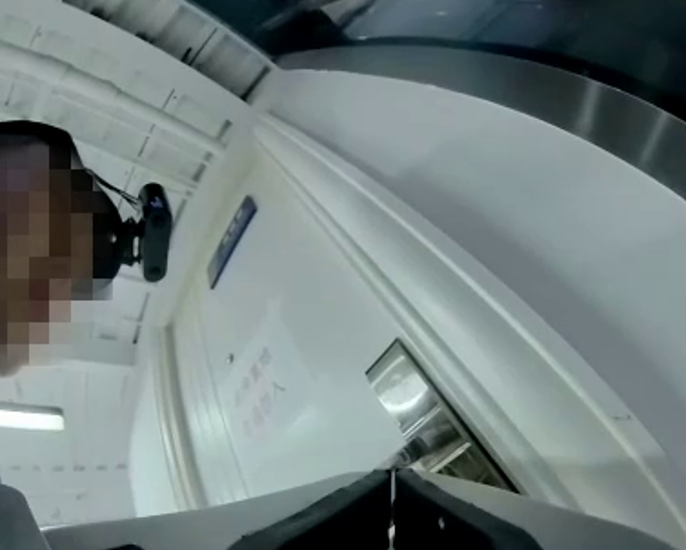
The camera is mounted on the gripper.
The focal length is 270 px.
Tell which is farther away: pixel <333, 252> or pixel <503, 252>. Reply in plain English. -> Pixel <333, 252> is deeper.
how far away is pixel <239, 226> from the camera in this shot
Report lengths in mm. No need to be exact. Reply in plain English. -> 766mm from the camera.
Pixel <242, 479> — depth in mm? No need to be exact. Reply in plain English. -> It's roughly 467mm from the lens.
